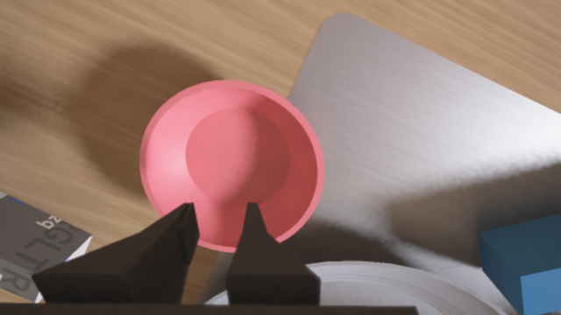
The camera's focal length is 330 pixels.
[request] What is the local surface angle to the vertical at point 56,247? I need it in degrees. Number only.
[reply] 0
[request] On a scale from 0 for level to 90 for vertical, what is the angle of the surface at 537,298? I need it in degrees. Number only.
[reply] 0
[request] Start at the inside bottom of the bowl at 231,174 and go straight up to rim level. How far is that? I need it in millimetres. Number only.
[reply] 19
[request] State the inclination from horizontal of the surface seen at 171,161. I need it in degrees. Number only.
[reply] 50
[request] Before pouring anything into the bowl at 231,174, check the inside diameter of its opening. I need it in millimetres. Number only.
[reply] 78
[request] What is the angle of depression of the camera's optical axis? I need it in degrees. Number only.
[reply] 71
